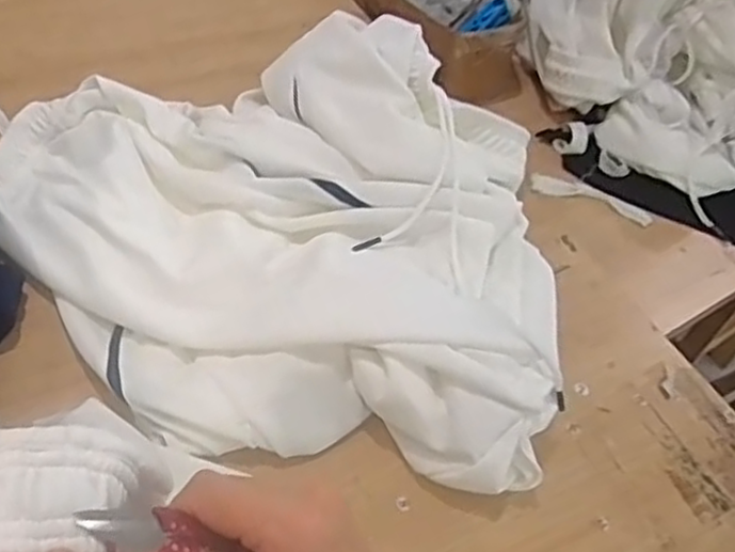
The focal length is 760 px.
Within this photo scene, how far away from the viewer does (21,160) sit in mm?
672

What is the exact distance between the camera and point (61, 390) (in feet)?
1.86

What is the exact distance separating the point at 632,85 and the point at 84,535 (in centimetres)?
81.5

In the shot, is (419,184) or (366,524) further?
(419,184)

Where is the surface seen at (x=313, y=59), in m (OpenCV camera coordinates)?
(-0.054, -0.202, 0.717)

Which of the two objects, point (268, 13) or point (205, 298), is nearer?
point (205, 298)

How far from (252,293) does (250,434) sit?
117mm

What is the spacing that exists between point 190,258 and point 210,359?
0.311 ft

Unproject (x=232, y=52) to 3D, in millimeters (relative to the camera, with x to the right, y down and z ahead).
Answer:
(-156, -252, 856)

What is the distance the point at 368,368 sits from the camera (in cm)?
57.4

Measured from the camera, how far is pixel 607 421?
0.65 m

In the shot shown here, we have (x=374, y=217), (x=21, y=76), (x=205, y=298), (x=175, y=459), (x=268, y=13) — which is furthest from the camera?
(x=268, y=13)

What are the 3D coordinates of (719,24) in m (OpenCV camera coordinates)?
(0.371, -0.270, 0.894)

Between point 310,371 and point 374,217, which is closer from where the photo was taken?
point 310,371

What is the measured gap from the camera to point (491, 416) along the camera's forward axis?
22.26 inches

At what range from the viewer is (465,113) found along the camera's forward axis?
0.74 m

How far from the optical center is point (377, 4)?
3.172ft

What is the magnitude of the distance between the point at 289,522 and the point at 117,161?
0.46 meters

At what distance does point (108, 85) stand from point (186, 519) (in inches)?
20.49

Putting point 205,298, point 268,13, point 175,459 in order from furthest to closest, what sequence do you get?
point 268,13, point 205,298, point 175,459

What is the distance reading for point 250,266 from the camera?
0.63m

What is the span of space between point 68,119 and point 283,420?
0.36 m

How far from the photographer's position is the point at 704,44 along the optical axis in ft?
2.95
